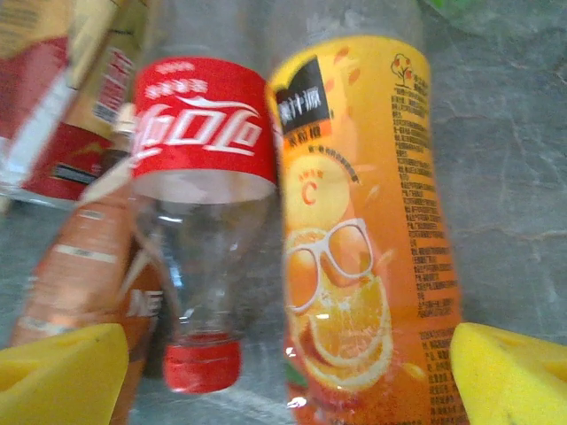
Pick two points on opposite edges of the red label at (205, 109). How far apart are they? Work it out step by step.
Real span ≈ 4.3 cm
Endpoints: (204, 168), (207, 58)
Span in pixels = √((207 − 204)² + (168 − 58)²) = 110 px
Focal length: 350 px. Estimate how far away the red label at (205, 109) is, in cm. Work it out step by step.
Distance from the camera = focal length × real span ÷ span in pixels = 350 × 4.3 ÷ 110 = 13.7 cm
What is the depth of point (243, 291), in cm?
17.4
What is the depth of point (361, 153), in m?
0.104
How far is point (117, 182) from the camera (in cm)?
16.3
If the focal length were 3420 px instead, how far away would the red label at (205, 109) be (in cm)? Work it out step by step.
Distance from the camera = focal length × real span ÷ span in pixels = 3420 × 4.3 ÷ 110 = 133.7 cm
